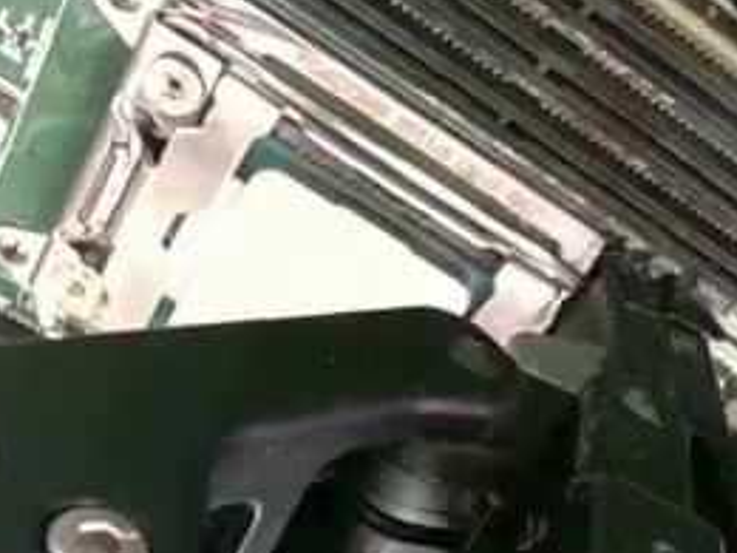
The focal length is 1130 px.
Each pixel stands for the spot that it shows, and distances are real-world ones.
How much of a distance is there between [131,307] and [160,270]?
0.01 meters

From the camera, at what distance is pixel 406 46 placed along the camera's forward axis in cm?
15.9

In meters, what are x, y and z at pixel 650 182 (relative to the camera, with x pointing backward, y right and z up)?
(-0.165, 0.042, 0.014)

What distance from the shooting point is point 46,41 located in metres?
0.18

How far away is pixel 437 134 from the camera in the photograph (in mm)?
168

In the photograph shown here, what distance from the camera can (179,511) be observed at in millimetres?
78

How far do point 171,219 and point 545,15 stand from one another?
0.07 meters

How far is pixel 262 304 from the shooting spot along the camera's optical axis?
18.8 cm

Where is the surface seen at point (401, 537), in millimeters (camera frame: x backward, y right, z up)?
(-108, 3, -25)

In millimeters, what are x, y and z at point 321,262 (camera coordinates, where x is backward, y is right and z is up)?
(-180, -7, 2)

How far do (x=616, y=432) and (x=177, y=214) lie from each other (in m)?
0.09

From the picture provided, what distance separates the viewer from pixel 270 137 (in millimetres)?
171

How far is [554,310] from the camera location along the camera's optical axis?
17.4 centimetres

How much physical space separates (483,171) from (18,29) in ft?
0.23

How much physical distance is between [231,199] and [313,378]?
0.09 meters

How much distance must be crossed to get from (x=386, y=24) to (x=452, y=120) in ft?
0.06

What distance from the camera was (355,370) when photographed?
10.1 cm

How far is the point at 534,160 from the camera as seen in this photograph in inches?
6.46
